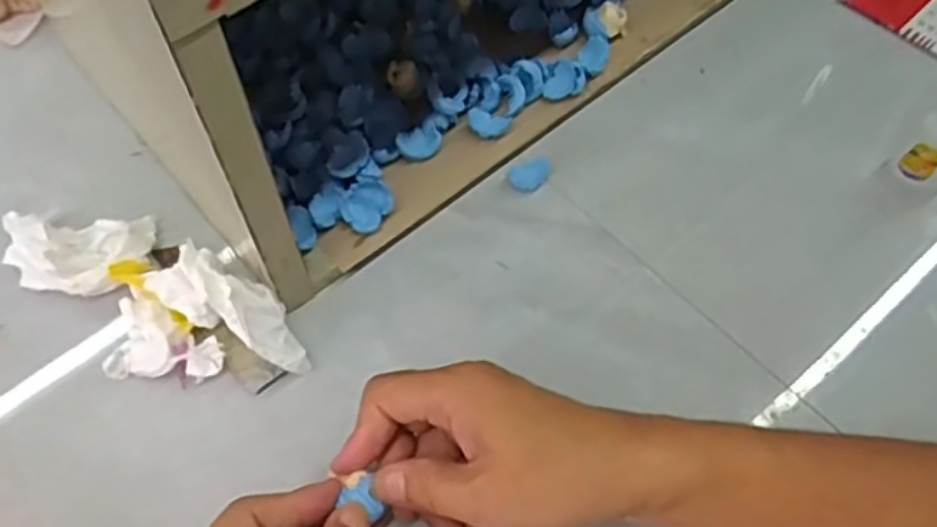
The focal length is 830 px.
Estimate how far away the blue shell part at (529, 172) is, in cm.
52.4
